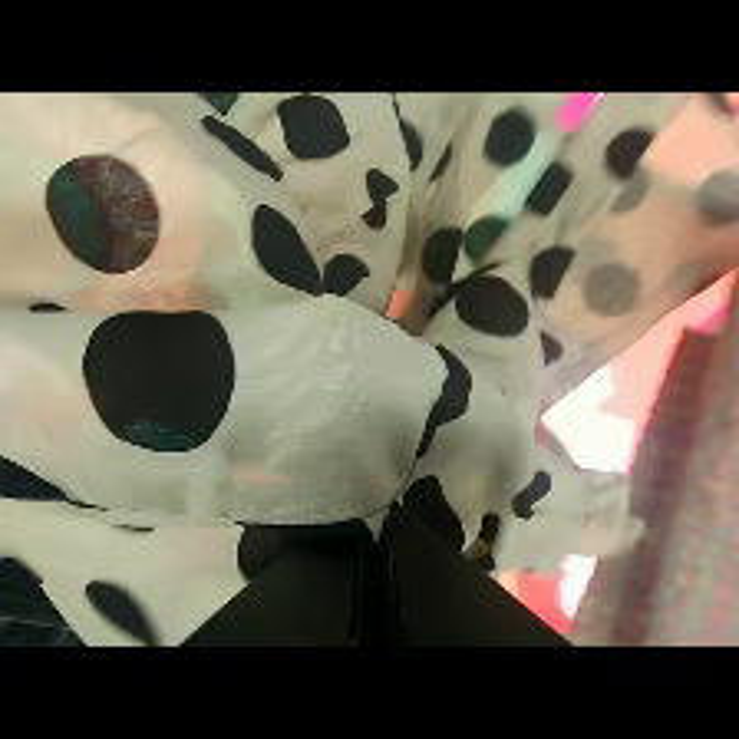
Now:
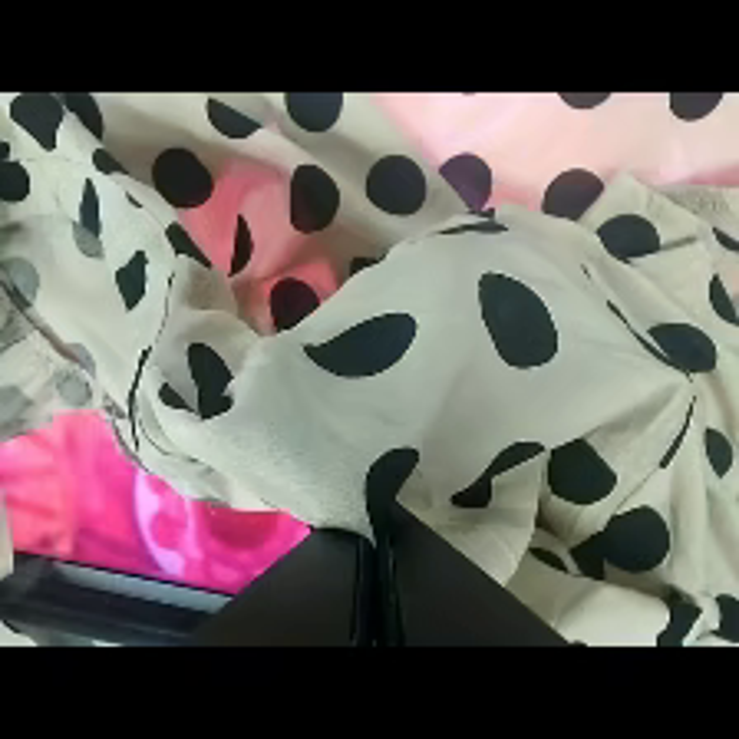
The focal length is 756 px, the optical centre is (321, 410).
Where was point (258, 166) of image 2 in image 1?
out of view
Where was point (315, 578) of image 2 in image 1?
on the gripper
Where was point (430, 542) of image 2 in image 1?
on the gripper
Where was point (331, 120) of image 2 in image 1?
out of view
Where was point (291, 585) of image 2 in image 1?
on the gripper
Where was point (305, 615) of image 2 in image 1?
on the gripper
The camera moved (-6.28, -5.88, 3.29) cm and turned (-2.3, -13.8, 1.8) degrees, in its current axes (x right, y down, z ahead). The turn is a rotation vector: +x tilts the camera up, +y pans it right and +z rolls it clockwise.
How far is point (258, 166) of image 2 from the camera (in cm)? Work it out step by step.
Same point in image 1: out of view, so can't triangulate
Estimated depth ≈ 33.3 cm
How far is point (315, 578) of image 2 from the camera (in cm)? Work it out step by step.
Same point in image 1: it moves with the camera, so can't triangulate
Estimated depth ≈ 12.0 cm
